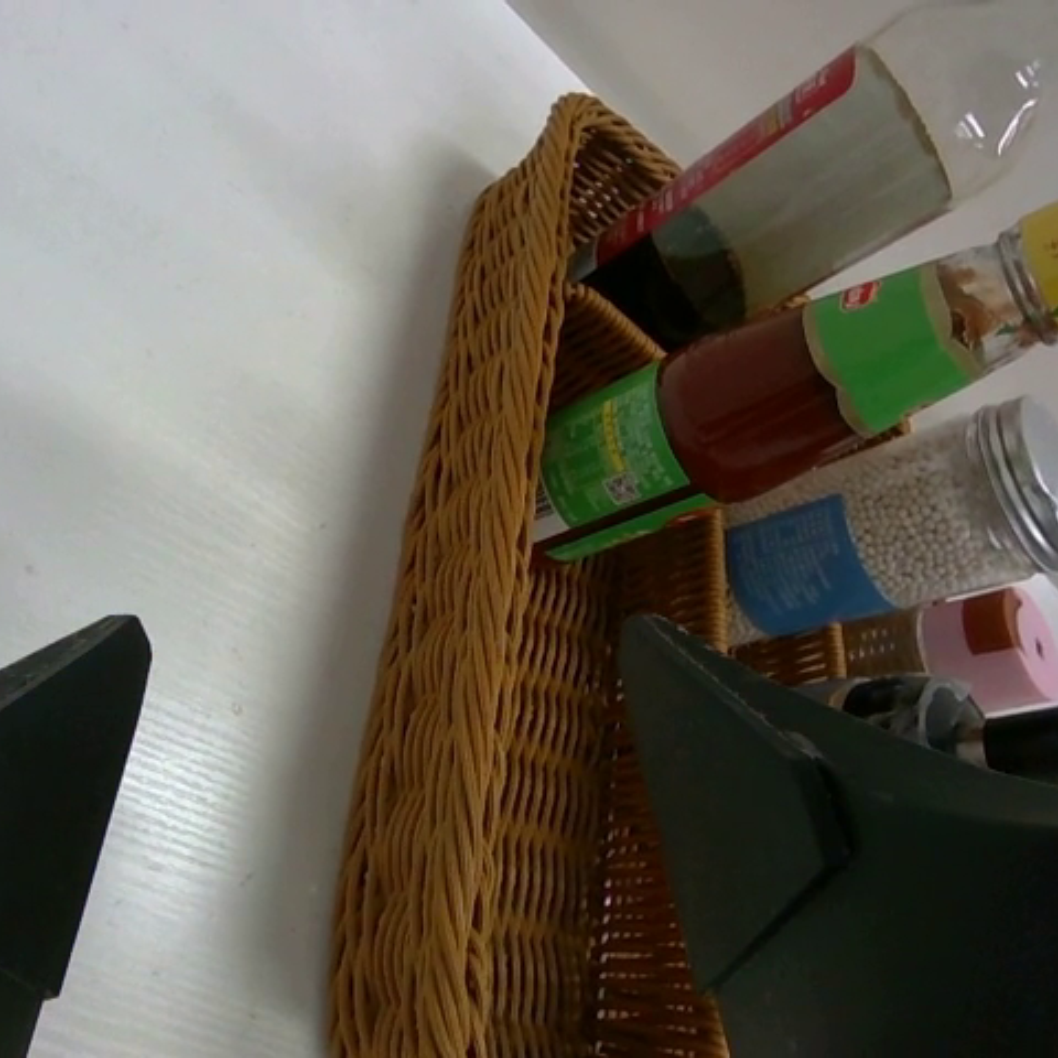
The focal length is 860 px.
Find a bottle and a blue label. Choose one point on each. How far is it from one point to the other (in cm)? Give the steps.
Bottle: pixel (915, 120), depth ≈ 26.2 cm
Blue label: pixel (799, 574), depth ≈ 31.6 cm
Difference across the image ≈ 14.3 cm
Depth difference = 31.6 - 26.2 = 5.4 cm
Distance = sqrt(difference across the image^2 + depth difference^2) = sqrt(14.3^2 + 5.4^2) = 15.3 cm
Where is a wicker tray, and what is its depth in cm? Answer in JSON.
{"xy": [508, 926], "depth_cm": 26.5}
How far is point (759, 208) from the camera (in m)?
0.297
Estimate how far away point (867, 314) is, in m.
0.224
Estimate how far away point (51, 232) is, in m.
0.255
